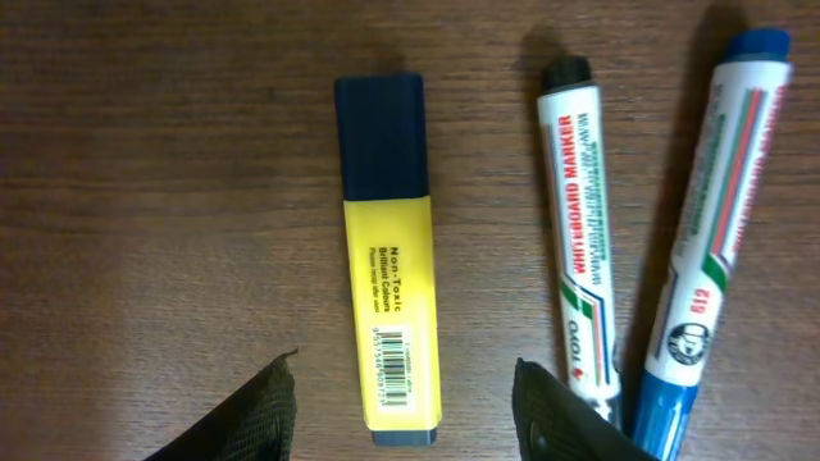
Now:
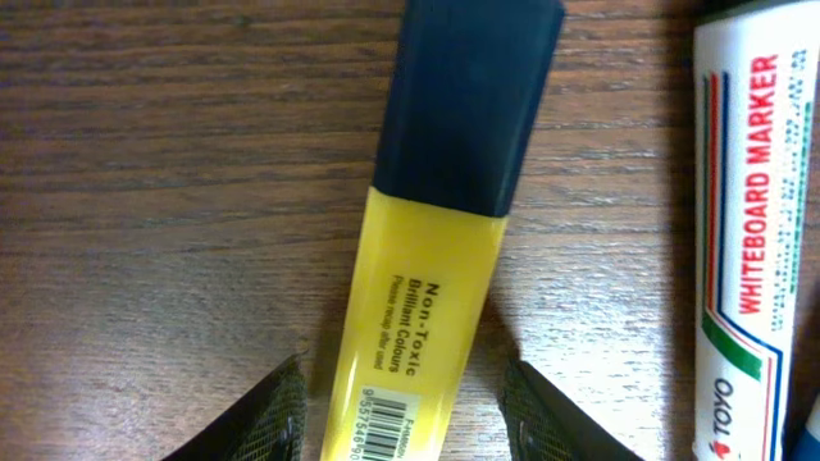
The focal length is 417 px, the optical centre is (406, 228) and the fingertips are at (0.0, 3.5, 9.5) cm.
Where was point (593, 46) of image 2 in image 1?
[483, 107]
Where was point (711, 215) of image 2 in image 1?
[555, 211]
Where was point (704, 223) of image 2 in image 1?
[554, 217]
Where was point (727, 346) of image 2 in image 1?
[572, 297]
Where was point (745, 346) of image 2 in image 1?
[581, 296]
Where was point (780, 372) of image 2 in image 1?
[604, 312]
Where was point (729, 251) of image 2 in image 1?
[564, 233]
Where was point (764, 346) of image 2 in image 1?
[591, 295]
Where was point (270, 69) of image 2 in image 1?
[286, 118]
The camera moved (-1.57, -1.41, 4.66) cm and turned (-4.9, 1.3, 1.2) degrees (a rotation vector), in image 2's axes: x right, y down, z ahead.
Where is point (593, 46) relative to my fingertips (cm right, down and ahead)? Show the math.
In image 1: (483, 107)
Lens distortion: small
Corrected for the turn = (483, 107) rotated by (4.9, -1.3, -1.2) degrees = (472, 66)
Disparity in x = 472 - 593 = -121 px
Pixels from centre = 472 - 406 = 66 px
Depth = (focal length * move right - pixels from centre * move ahead) / disparity = (417 * (-1.57) - 66 * 4.66) / (-121) = (-654.69 - 307.56) / (-121) = -962.25 / (-121) = 8.0 cm
Right of the camera = (x - centre x) * depth / focal length = (593 - 406) * 8.0 / 417 = 3.6 cm
Down from the camera = (y - centre y) * depth / focal length = (46 - 228) * 8.0 / 417 = -3.5 cm
Offset = (right, down, depth) - fingertips = (3.6, -3.5, 8.0) - (0.0, 3.5, 9.5) = (3.6, -7.0, -1.5) cm
Would closing now pinch that exact spot? no
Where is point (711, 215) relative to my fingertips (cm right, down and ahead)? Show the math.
In image 1: (555, 211)
Lens distortion: small
Corrected for the turn = (555, 211) rotated by (4.9, -1.3, -1.2) degrees = (545, 172)
Disparity in x = 545 - 711 = -166 px
Pixels from centre = 545 - 406 = 139 px
Depth = (focal length * move right - pixels from centre * move ahead) / disparity = (417 * (-1.57) - 139 * 4.66) / (-166) = (-654.69 - 647.74) / (-166) = -1302.43 / (-166) = 7.8 cm
Right of the camera = (x - centre x) * depth / focal length = (711 - 406) * 7.8 / 417 = 5.7 cm
Down from the camera = (y - centre y) * depth / focal length = (215 - 228) * 7.8 / 417 = -0.2 cm
Offset = (right, down, depth) - fingertips = (5.7, -0.2, 7.8) - (0.0, 3.5, 9.5) = (5.7, -3.7, -1.7) cm
Would closing now pinch that exact spot? no
